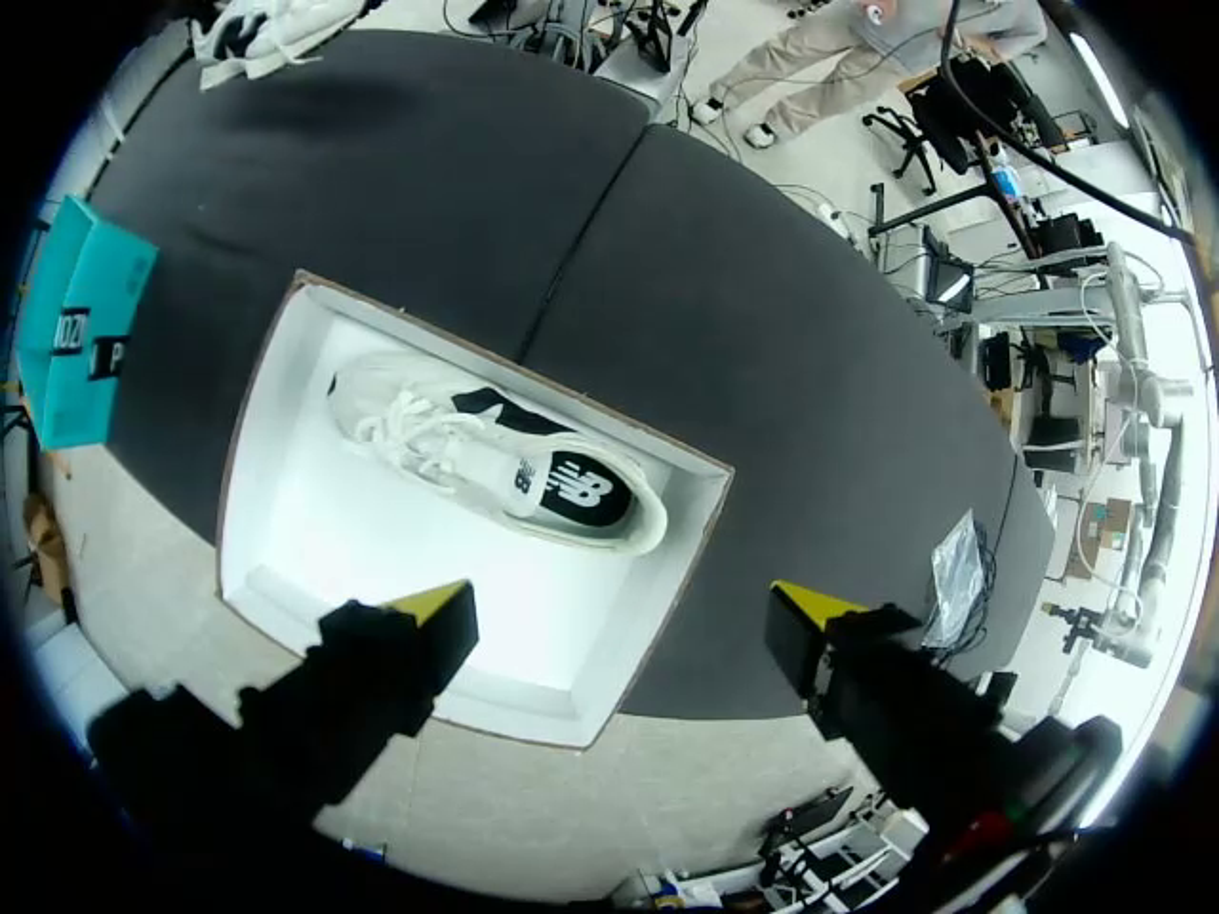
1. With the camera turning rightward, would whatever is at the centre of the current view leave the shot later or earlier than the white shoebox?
later
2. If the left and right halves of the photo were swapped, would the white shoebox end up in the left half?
no
